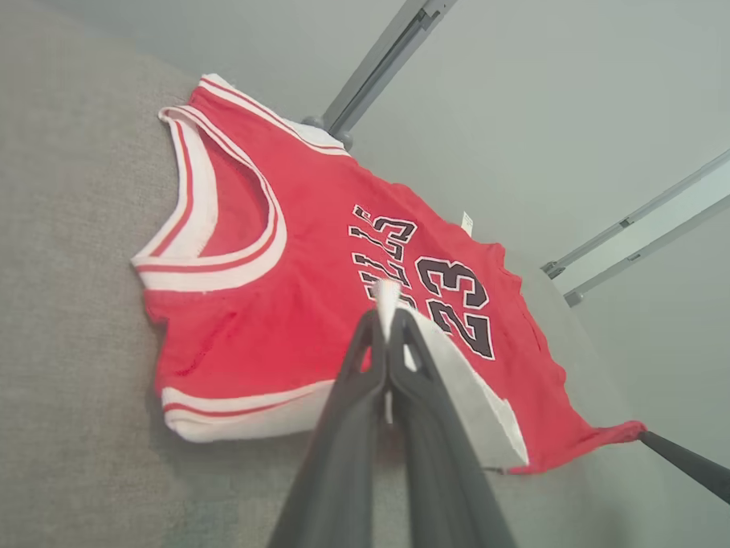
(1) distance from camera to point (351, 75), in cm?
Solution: 68.1
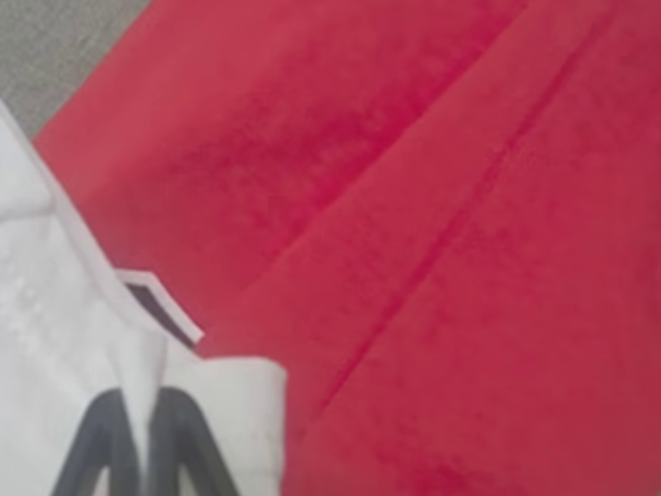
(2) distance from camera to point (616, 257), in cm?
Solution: 16.9
